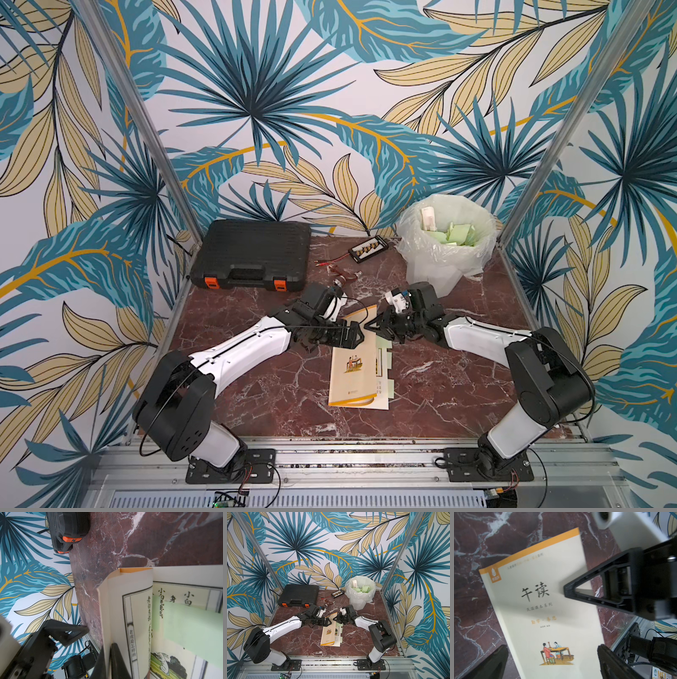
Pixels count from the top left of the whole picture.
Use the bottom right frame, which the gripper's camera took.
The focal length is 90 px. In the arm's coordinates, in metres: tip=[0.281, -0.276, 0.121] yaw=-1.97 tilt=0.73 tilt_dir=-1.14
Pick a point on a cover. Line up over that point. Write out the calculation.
Cover: at (542, 613)
Spot straight below the gripper: (531, 629)
Gap right in the image ≈ 0.011 m
Gap up in the image ≈ 0.026 m
Image right, in the arm's axes = (cos(yaw), sin(yaw)) = (cos(-1.97), sin(-1.97)) = (-0.389, -0.921)
Image up, in the arm's axes = (-sin(yaw), cos(yaw)) = (0.921, -0.389)
Move = gap right * image right + gap up * image up = 0.011 * (-0.389, -0.921) + 0.026 * (0.921, -0.389) = (0.020, -0.020) m
Goal = tip + move = (0.281, -0.276) + (0.020, -0.020) = (0.301, -0.296) m
Distance to move = sqrt(0.020^2 + (-0.020)^2) = 0.028 m
Lined up to begin with (within 0.02 m)? 0.028 >= 0.02, so no
